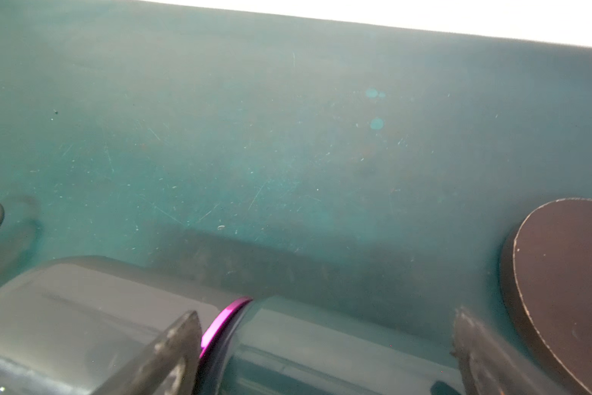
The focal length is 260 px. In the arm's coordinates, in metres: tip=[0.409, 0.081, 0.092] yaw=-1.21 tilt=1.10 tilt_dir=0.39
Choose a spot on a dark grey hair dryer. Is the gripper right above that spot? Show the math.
Dark grey hair dryer: pixel (87, 325)
Going straight down, the gripper lands at: (331, 349)
Gap right in the picture ≈ -0.110 m
Gap up in the picture ≈ 0.003 m
Picture right, in the arm's axes = (cos(yaw), sin(yaw)) = (cos(-1.21), sin(-1.21)) = (0.353, -0.936)
Picture up, in the arm's axes = (-sin(yaw), cos(yaw)) = (0.936, 0.353)
Move = gap right × picture right + gap up × picture up = -0.110 × (0.353, -0.936) + 0.003 × (0.936, 0.353) = (-0.036, 0.104) m
New position = tip + move = (0.409, 0.081) + (-0.036, 0.104) = (0.373, 0.185) m
Length of the move = √((-0.036)² + 0.104²) = 0.110 m
Lined up (within 0.02 m)? 0.110 ≥ 0.02, so no
